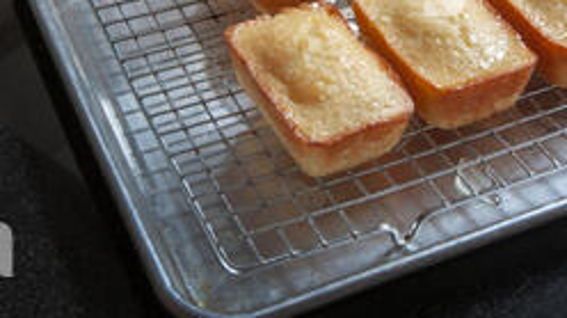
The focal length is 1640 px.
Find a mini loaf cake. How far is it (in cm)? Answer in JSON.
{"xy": [321, 88], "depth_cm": 79.2}
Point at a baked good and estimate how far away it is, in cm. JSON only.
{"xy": [444, 44], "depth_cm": 81.8}
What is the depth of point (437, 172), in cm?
79.0
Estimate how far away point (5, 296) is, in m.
0.75
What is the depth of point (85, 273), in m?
0.76
